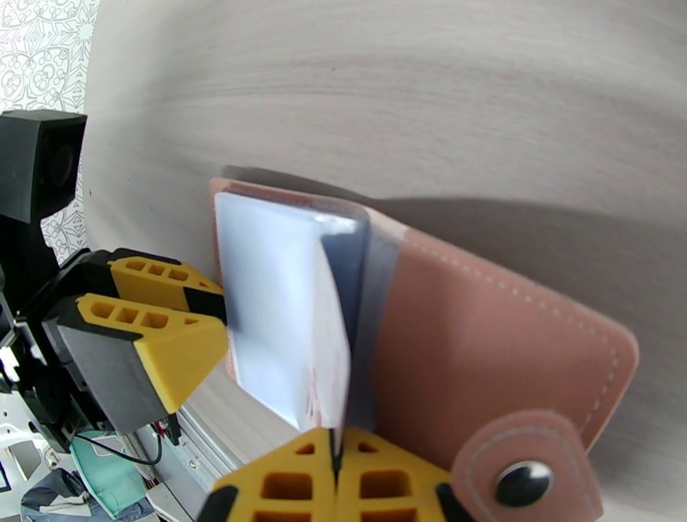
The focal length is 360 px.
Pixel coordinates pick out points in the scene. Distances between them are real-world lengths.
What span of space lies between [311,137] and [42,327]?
0.425ft

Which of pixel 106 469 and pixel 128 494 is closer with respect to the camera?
pixel 106 469

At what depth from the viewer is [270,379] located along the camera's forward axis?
0.146 m

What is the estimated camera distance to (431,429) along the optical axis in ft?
0.295

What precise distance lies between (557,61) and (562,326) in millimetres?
58

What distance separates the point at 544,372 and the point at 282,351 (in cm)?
9.4

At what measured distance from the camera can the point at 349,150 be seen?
102mm

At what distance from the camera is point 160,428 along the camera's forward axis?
0.326 m

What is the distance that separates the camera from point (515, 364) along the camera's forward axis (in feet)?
0.237

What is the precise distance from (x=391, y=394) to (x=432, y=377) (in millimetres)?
15

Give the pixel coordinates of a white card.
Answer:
[330, 370]

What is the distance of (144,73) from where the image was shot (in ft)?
0.649

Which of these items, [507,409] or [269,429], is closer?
[507,409]

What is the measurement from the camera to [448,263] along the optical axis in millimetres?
83

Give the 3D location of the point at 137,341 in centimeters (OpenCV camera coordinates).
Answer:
(-7.0, 2.6, 10.7)

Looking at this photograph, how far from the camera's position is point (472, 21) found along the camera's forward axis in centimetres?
6.8

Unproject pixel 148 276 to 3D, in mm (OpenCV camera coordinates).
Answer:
(-89, 5, 148)

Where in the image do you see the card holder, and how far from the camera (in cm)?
[480,343], 7.8 cm
